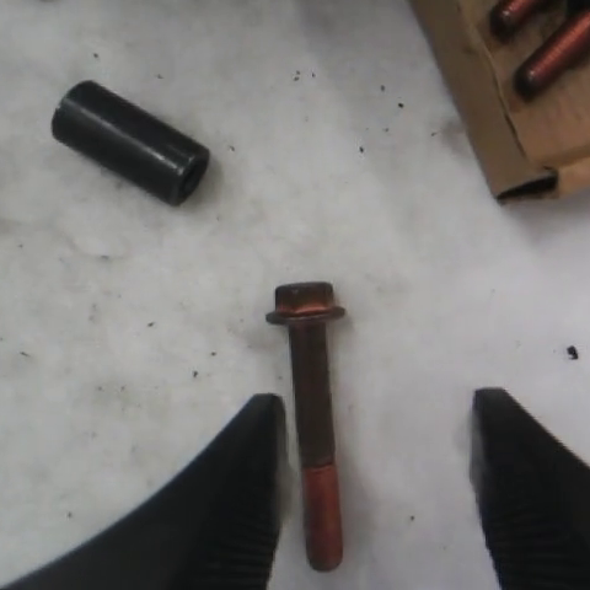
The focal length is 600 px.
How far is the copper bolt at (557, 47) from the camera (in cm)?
16.7
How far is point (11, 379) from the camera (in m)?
0.157
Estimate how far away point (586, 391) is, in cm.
17.2
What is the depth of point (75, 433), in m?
0.158
